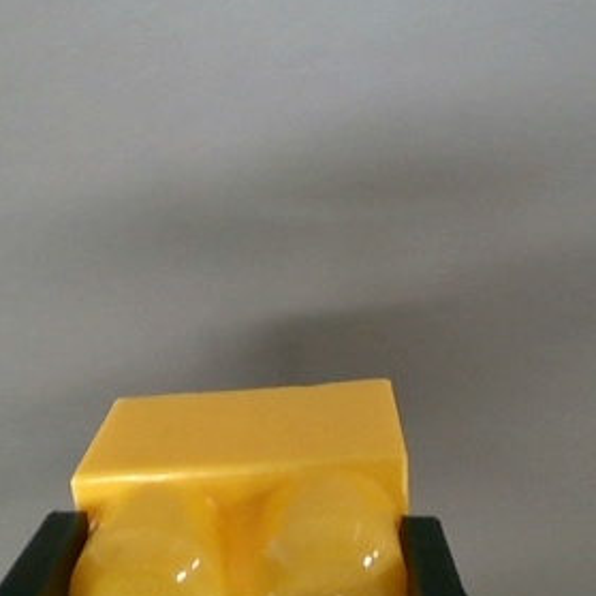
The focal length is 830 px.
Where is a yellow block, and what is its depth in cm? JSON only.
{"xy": [238, 500], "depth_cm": 15.5}
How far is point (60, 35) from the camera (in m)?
0.28
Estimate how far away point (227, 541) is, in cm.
15.5
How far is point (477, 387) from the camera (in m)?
0.30
